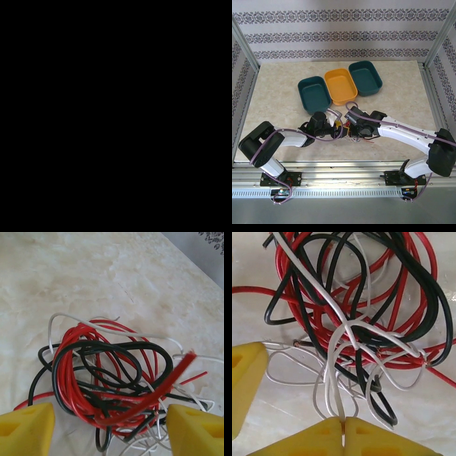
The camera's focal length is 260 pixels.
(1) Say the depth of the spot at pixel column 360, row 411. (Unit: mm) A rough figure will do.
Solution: Looks like 193 mm.
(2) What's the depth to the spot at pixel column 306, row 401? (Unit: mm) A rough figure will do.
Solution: The depth is 199 mm.
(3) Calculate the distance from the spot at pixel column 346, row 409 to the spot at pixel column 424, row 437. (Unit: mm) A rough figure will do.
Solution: The distance is about 60 mm.
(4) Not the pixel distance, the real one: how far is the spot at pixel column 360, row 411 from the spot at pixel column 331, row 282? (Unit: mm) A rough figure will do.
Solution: They're about 99 mm apart.
